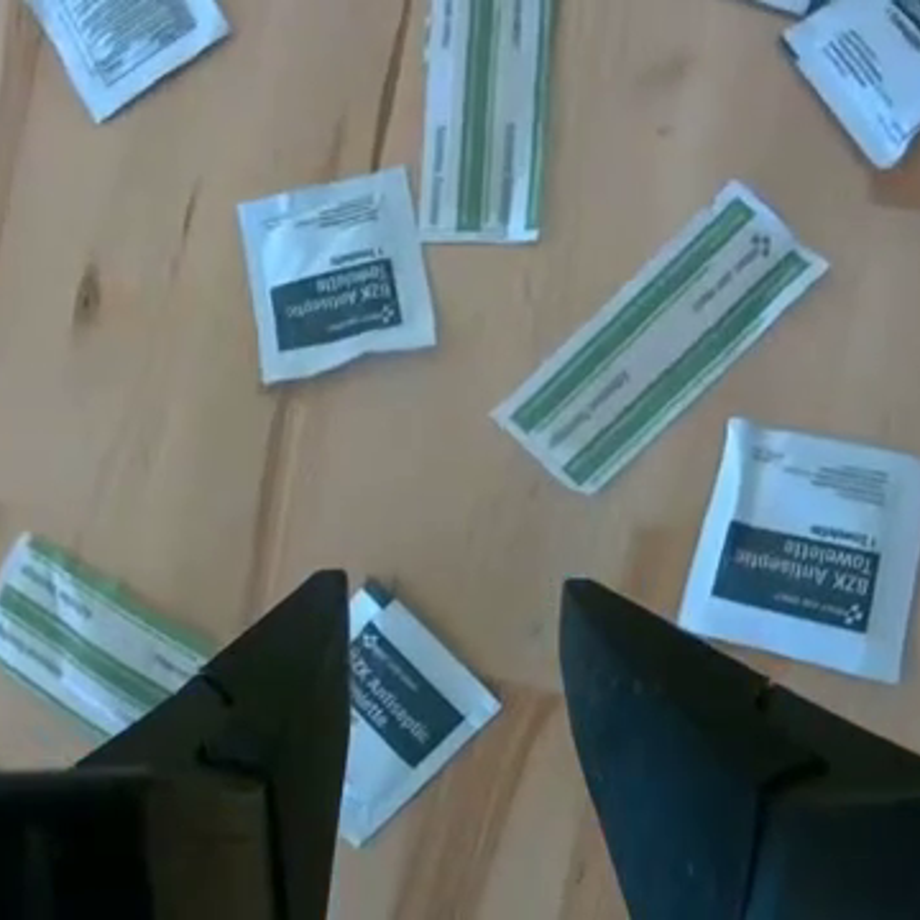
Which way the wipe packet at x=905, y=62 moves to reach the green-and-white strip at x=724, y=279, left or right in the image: left.
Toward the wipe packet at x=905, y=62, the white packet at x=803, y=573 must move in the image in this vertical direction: up.
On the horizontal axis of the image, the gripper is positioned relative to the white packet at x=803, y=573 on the left.
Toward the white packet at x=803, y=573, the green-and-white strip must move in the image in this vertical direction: down.
